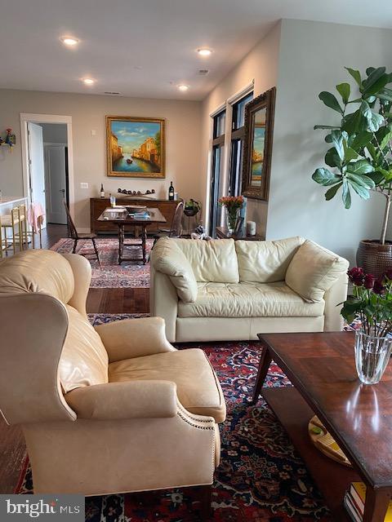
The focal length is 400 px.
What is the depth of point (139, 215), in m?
5.89
